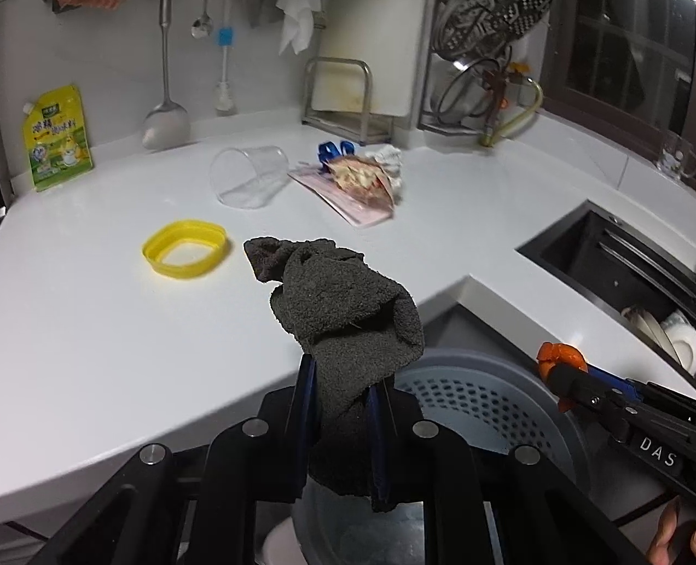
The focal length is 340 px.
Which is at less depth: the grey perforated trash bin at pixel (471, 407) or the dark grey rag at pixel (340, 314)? The dark grey rag is the nearer one.
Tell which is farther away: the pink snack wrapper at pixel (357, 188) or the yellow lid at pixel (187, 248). It's the pink snack wrapper.
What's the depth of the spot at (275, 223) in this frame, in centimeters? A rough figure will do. The depth is 35 cm.
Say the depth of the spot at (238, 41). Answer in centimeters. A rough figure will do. It's about 53 cm away.
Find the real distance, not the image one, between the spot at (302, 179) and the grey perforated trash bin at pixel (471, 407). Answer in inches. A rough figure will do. 14 in
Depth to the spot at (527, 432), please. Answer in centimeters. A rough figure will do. Close to 30 cm.
